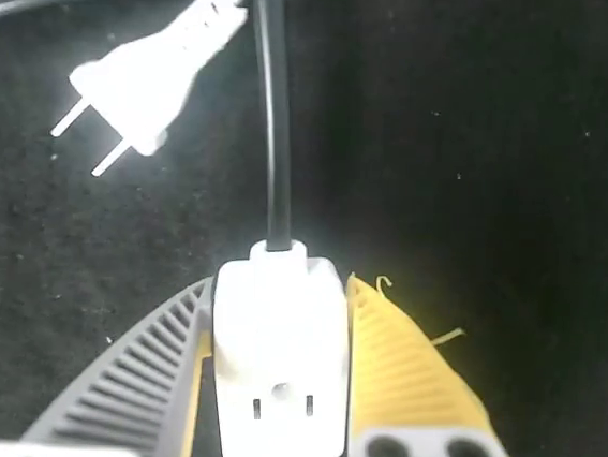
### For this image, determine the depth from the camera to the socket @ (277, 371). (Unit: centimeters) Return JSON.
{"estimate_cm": 11}

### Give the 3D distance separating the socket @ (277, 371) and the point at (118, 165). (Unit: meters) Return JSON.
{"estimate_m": 0.07}

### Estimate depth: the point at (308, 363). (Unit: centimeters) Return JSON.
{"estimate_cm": 11}

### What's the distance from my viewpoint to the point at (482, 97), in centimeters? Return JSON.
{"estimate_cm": 13}

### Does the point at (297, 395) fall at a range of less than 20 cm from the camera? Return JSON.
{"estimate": true}

